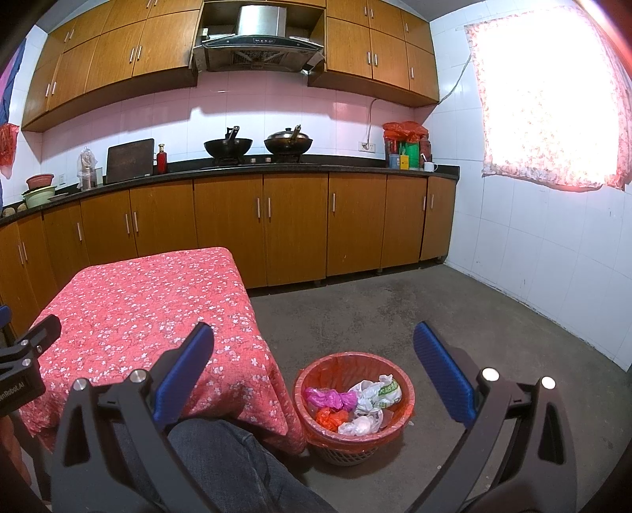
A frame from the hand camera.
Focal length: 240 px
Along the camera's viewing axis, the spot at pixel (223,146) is 4.1 ft out.
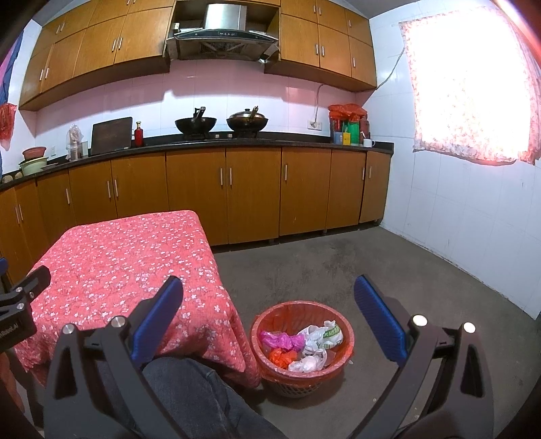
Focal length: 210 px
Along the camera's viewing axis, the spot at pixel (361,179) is 5.5 ft out.
